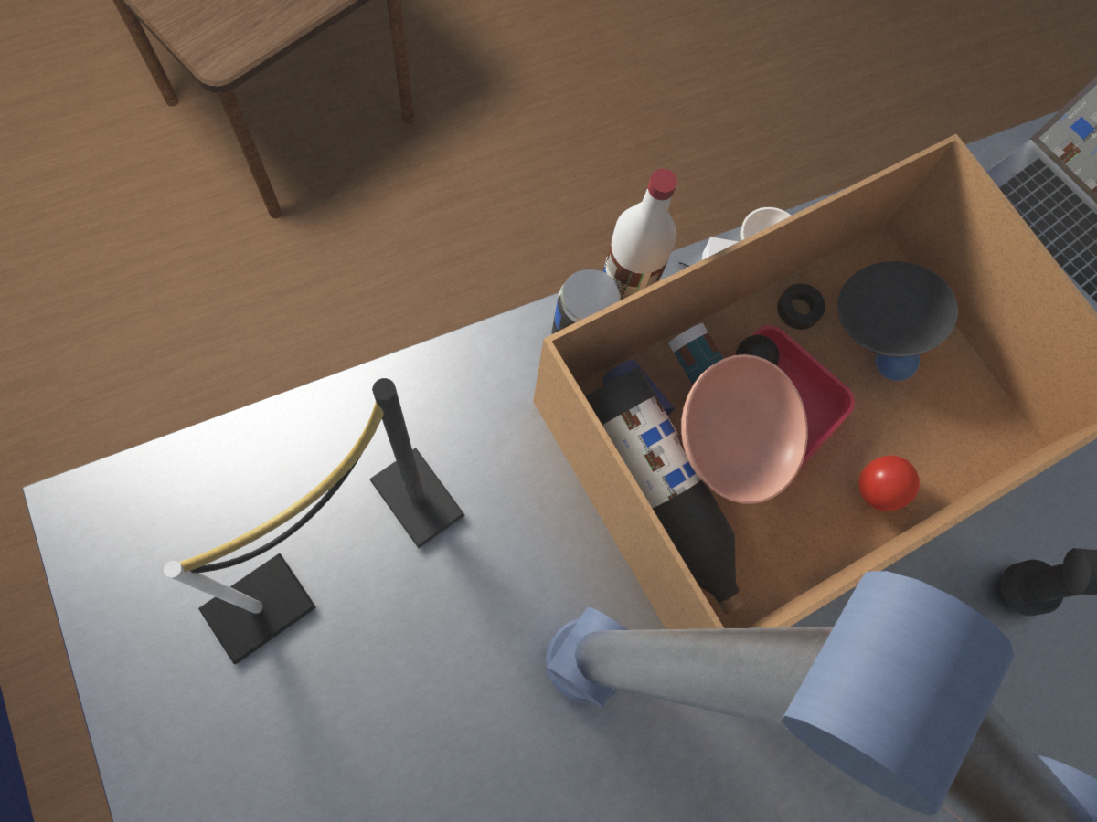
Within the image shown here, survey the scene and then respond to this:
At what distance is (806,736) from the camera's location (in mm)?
437

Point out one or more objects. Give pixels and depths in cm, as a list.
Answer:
- bowl (897, 309): 125.5 cm

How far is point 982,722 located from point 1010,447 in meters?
0.933

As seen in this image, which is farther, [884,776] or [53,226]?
[53,226]

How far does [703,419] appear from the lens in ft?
3.684

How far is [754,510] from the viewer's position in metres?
1.202

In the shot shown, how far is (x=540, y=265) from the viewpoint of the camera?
2015 millimetres

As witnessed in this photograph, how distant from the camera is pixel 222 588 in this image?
93.7 cm

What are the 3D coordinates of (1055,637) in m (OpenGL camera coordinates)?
(0.658, -0.294, -1.180)

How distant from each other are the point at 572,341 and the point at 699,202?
1151 millimetres

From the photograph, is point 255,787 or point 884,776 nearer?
point 884,776

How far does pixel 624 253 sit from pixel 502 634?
1.622 ft

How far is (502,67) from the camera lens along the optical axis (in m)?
2.172

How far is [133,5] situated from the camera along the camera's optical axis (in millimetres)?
1609

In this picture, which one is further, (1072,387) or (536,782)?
(1072,387)

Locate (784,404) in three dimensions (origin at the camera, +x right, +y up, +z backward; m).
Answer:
(0.297, 0.009, -1.144)

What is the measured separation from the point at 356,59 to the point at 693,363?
1406mm

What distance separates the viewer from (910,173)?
1.179m
